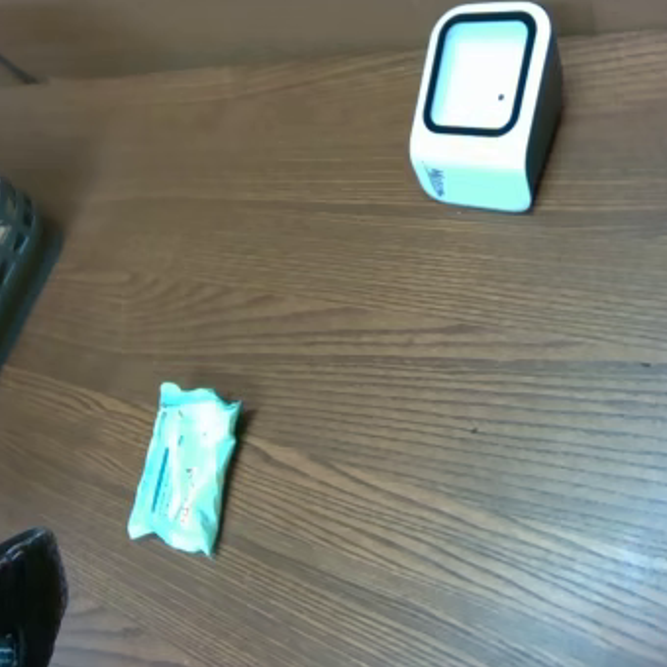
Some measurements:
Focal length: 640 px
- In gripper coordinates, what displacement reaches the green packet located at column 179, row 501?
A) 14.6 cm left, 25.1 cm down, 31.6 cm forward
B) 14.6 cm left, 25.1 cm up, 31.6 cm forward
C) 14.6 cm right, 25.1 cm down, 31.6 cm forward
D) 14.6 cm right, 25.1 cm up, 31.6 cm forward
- A
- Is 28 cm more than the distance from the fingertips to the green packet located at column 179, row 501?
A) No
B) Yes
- A
